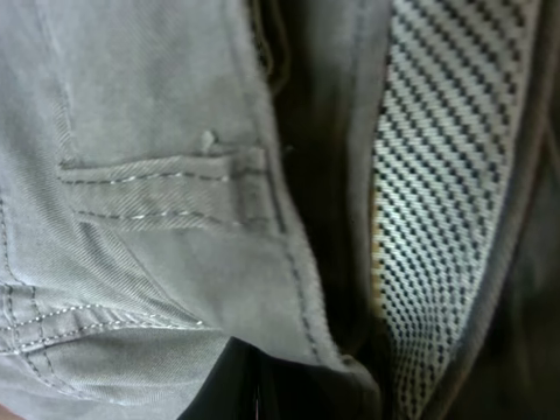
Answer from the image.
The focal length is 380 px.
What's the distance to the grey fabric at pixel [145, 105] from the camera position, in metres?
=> 0.073
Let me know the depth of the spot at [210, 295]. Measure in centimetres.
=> 7.9
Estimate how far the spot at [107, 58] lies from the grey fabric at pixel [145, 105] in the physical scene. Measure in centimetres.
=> 1.3
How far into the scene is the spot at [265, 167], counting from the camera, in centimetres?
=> 6.5
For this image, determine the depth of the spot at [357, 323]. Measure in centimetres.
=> 7.4
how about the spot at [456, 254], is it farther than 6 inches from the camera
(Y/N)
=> N
